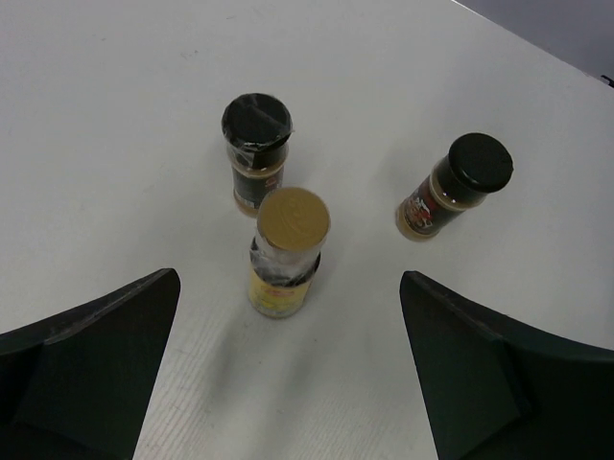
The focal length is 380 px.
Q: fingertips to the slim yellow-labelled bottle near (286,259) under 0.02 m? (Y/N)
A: Y
